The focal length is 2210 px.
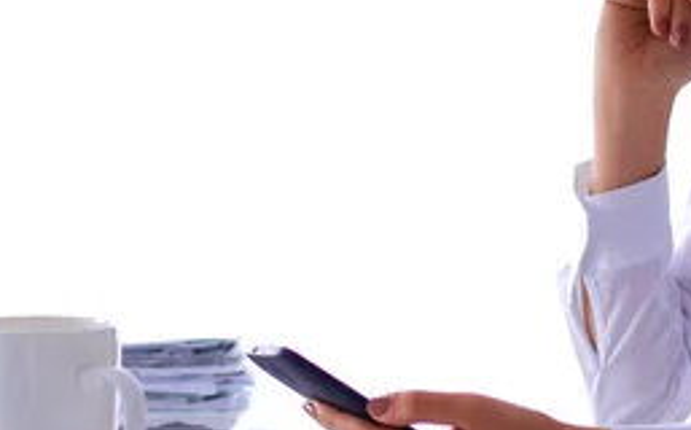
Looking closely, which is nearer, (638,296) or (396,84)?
(638,296)

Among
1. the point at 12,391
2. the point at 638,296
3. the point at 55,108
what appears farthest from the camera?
the point at 55,108

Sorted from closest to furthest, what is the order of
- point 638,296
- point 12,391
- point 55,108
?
1. point 12,391
2. point 638,296
3. point 55,108

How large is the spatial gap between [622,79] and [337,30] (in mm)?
1489

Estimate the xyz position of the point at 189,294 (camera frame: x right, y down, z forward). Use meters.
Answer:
(-0.24, 0.12, 3.43)

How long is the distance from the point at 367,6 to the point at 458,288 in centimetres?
47

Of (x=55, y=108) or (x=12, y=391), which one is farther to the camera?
(x=55, y=108)

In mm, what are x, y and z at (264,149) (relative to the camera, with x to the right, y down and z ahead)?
(-125, -102, 3413)

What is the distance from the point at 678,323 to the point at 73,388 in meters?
0.89

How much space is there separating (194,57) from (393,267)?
450mm

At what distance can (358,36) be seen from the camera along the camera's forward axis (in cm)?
341

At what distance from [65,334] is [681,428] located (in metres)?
0.39

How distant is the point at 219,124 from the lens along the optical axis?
341 centimetres

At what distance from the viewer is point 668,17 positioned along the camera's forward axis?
75.6 inches

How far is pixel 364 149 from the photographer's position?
135 inches

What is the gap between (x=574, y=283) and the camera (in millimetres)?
1999

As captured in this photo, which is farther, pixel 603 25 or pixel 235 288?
pixel 235 288

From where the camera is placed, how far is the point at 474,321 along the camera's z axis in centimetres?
348

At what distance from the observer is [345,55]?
3.41 metres

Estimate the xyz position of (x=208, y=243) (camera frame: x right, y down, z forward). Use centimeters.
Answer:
(-21, 4, 343)

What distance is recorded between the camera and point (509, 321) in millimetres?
3492

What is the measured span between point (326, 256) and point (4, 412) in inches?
87.6

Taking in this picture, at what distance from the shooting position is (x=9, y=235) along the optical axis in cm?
339
